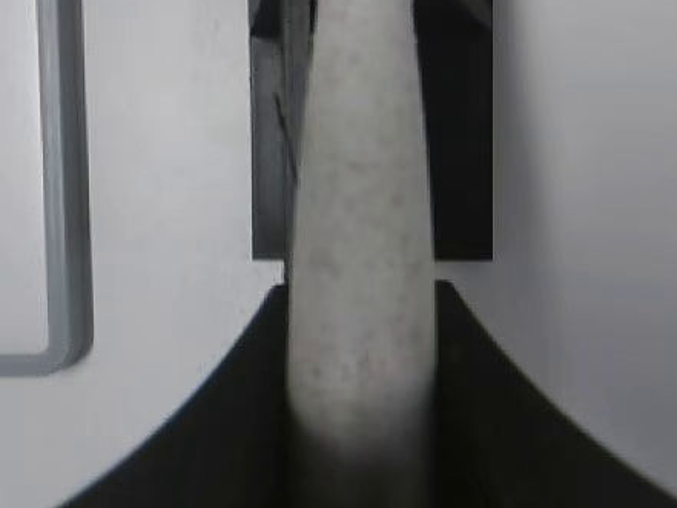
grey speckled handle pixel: x=361, y=154
